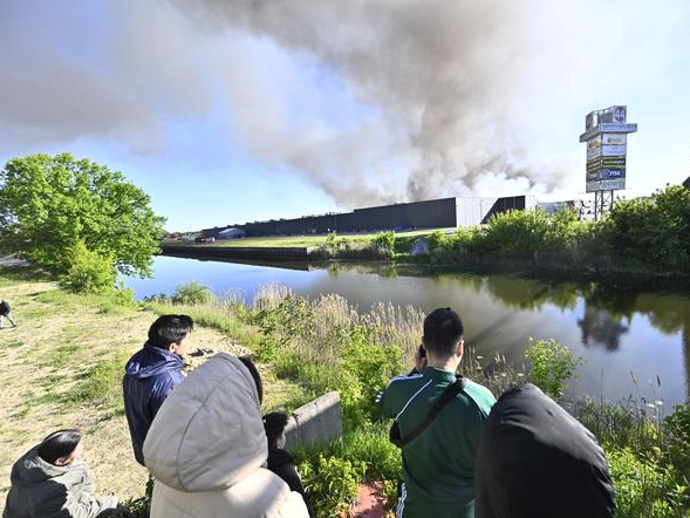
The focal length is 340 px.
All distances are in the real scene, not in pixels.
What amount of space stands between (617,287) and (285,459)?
21255 mm

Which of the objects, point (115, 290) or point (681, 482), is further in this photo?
point (115, 290)

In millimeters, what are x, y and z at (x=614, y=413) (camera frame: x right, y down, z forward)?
(4465, 2551, 5518)

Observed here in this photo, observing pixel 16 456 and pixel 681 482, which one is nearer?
pixel 681 482

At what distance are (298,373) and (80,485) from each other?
4532 mm

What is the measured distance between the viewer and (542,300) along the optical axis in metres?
16.4

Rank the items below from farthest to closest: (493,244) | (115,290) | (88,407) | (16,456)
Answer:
1. (493,244)
2. (115,290)
3. (88,407)
4. (16,456)

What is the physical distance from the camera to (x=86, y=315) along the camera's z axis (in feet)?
42.8

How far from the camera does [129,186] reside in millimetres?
23029

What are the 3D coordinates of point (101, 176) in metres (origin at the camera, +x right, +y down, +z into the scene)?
(-15.63, -5.30, 22.58)

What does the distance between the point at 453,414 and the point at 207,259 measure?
60.7m

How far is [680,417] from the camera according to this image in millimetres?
4189

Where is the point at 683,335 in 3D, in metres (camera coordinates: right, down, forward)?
(11.21, 2.54, 10.95)

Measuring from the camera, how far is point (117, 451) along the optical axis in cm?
479

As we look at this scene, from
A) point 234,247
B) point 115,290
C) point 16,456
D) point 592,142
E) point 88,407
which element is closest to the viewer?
point 16,456

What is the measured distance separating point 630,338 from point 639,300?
17.7 feet

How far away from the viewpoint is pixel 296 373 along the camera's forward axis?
7.23 metres

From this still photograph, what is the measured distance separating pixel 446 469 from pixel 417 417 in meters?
0.31

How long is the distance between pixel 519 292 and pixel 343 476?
18.0 metres

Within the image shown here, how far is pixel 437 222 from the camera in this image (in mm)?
48018

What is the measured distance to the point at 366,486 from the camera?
339 cm

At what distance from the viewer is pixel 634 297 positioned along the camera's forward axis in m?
15.6
